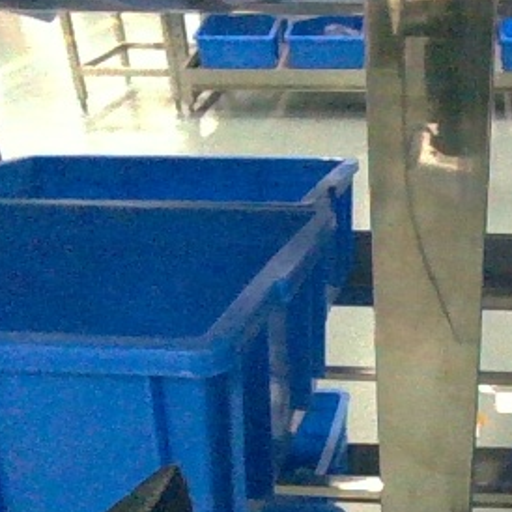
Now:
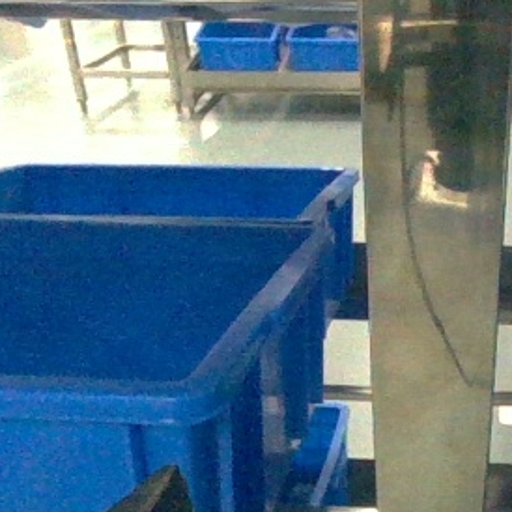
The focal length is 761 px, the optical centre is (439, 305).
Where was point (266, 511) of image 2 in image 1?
[273, 476]
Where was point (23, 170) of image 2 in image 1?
[32, 161]
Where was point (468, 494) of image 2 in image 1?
[460, 423]
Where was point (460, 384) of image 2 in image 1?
[453, 320]
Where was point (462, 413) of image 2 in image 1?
[455, 348]
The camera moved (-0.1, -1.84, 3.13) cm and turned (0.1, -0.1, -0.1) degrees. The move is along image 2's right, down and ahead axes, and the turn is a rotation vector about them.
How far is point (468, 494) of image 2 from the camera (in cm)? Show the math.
Same point in image 1: (460, 423)
Lens distortion: small
With the camera's turn undone = (460, 423) rotated by (-0.1, 0.1, 0.1) degrees = (461, 424)
Parallax in y = 424 − 494 = -70 px
Pixels from centre = 424 − 305 = 119 px
Depth = (focal length × move down − pixels from centre × move ahead) / parallax = (761 × (-1.84) − 119 × 3.13) / (-70) = (-1400.24 − 372.47) / (-70) = -1772.71 / (-70) = 25.3 cm
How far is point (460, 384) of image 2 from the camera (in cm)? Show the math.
Same point in image 1: (453, 320)
Lens distortion: small
With the camera's turn undone = (453, 320) rotated by (-0.1, 0.1, 0.1) degrees = (454, 321)
Parallax in y = 321 − 384 = -63 px
Pixels from centre = 321 − 305 = 16 px
Depth = (focal length × move down − pixels from centre × move ahead) / parallax = (761 × (-1.84) − 16 × 3.13) / (-63) = (-1400.24 − 50.08) / (-63) = -1450.32 / (-63) = 23.0 cm
